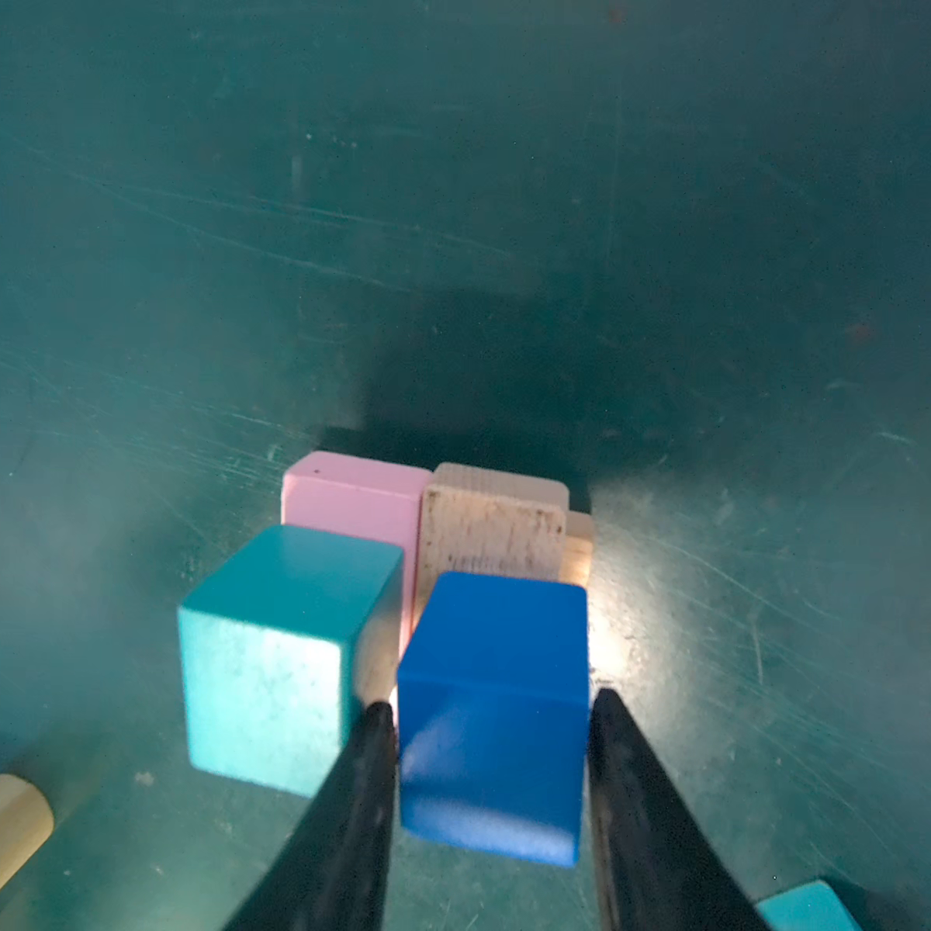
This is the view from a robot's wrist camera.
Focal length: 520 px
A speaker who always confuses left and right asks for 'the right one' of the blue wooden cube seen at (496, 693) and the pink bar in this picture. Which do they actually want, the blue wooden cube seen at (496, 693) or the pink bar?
the pink bar
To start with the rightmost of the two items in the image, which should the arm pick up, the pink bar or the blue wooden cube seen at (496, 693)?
the blue wooden cube
